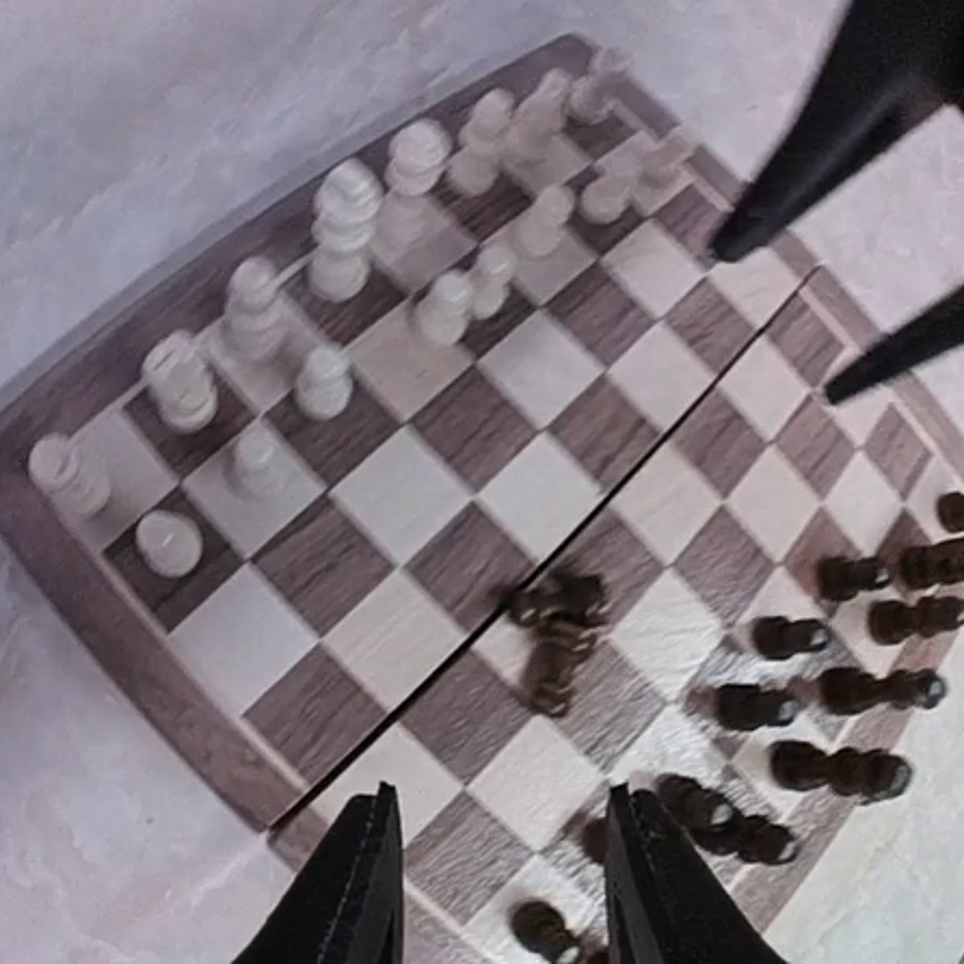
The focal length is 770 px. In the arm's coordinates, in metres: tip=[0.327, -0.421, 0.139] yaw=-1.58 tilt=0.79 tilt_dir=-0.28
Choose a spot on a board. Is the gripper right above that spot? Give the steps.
Board: at (470, 457)
Going straight down, the gripper lands at: (396, 748)
Offset right in the image ≈ 0.021 m
Offset up in the image ≈ 0.084 m
Image right, in the arm's axes = (cos(yaw), sin(yaw)) = (cos(-1.58), sin(-1.58)) = (-0.009, -1.000)
Image up, in the arm's axes = (-sin(yaw), cos(yaw)) = (1.000, -0.009)
Move = offset right × image right + offset up × image up = 0.021 × (-0.009, -1.000) + 0.084 × (1.000, -0.009) = (0.084, -0.022) m
New position = tip + move = (0.327, -0.421) + (0.084, -0.022) = (0.411, -0.443) m
Length of the move = √(0.084² + (-0.022)²) = 0.087 m
Lined up (within 0.02 m)? 0.087 ≥ 0.02, so no
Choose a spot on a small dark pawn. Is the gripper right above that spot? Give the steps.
Small dark pawn: at (844, 576)
Going straight down, the gripper lands at: (396, 748)
Offset right in the image ≈ 0.149 m
Offset up in the image ≈ 0.046 m
Image right, in the arm's axes = (cos(yaw), sin(yaw)) = (cos(-1.58), sin(-1.58)) = (-0.009, -1.000)
Image up, in the arm's axes = (-sin(yaw), cos(yaw)) = (1.000, -0.009)
Move = offset right × image right + offset up × image up = 0.149 × (-0.009, -1.000) + 0.046 × (1.000, -0.009) = (0.045, -0.149) m
New position = tip + move = (0.327, -0.421) + (0.045, -0.149) = (0.372, -0.570) m
Length of the move = √(0.045² + (-0.149)²) = 0.156 m
Lined up (within 0.02 m)? 0.156 ≥ 0.02, so no
